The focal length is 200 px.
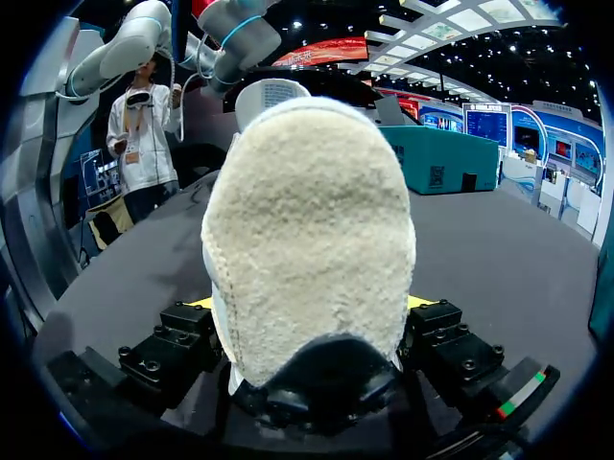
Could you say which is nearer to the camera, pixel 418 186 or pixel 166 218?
pixel 166 218

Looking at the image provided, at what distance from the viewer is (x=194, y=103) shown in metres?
2.036

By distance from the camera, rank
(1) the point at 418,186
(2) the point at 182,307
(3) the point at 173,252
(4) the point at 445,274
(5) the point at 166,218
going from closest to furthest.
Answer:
(2) the point at 182,307 < (4) the point at 445,274 < (3) the point at 173,252 < (5) the point at 166,218 < (1) the point at 418,186

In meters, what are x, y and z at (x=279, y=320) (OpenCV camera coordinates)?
(-0.009, 0.027, 0.050)

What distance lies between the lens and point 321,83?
221.4cm

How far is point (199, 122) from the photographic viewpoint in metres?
2.133

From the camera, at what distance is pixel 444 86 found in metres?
4.748

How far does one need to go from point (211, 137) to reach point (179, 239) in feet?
8.186

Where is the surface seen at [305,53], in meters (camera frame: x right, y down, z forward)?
(-0.154, -4.454, 4.056)

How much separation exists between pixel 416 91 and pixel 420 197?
7.216 meters

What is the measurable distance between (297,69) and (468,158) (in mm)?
2551

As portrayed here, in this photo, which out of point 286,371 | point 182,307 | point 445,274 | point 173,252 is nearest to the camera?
point 286,371

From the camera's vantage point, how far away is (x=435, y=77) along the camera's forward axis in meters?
4.890

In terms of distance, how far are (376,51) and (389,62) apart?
560mm

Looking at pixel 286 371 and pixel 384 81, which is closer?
pixel 286 371

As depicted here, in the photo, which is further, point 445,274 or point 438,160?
point 438,160

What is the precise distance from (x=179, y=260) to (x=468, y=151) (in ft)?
1.866

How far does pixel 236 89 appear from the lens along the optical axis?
211.8 centimetres

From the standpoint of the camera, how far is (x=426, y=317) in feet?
0.212

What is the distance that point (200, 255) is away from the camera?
0.705ft

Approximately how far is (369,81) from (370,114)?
400.5 cm

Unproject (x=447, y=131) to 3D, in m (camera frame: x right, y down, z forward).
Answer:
(0.276, -0.180, 0.316)

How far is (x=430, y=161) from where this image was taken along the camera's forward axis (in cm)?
34.1
